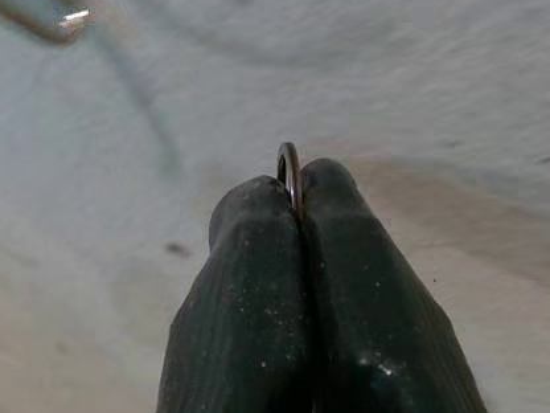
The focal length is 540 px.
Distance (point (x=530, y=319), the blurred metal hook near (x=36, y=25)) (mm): 141
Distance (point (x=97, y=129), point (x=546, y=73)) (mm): 115
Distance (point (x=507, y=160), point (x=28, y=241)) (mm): 214
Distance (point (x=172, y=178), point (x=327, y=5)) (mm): 75
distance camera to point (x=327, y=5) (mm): 91
